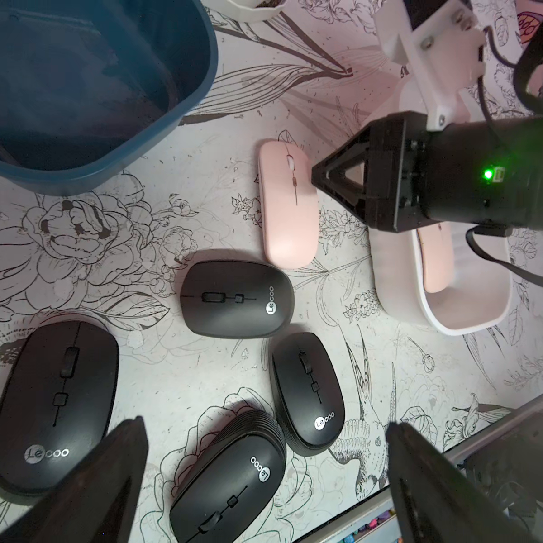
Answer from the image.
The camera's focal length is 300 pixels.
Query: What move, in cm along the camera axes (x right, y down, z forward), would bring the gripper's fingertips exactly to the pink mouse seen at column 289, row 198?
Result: (1.9, -10.8, 18.2)
